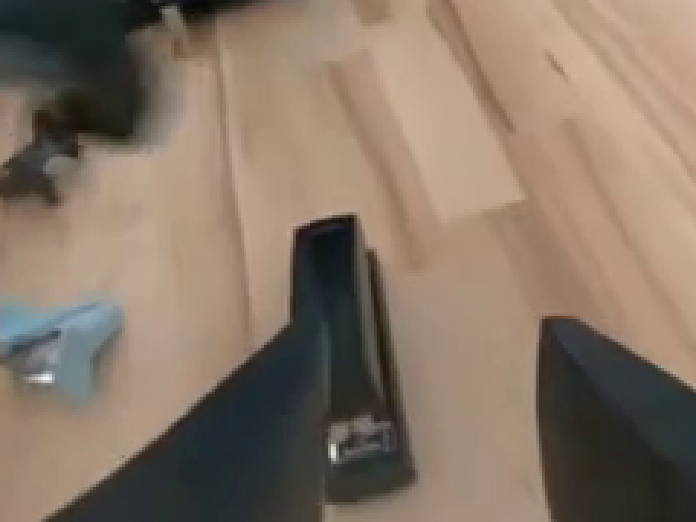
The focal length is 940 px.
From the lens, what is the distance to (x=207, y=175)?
1.682 feet

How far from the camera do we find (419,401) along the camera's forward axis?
0.364 meters

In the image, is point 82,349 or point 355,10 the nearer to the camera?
point 82,349

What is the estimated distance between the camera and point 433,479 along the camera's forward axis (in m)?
0.337

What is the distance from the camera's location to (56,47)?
16.4cm

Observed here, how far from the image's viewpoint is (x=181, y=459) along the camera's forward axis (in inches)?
2.83

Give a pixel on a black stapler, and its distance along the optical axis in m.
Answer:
(349,366), 0.323 m

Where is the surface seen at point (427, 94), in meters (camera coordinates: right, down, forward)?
(0.044, -0.093, 0.518)

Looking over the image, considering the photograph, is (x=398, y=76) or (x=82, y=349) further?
(x=398, y=76)

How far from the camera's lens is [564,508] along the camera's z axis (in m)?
0.097

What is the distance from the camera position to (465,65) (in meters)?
0.532

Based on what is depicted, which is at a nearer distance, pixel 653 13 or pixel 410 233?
pixel 410 233

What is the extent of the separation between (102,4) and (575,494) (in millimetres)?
128

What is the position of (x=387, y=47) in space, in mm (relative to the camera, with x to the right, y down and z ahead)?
(24, -130, 567)

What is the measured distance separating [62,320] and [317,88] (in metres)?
0.213

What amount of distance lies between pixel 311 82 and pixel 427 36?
77 millimetres

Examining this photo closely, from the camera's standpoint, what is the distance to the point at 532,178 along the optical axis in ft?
1.456
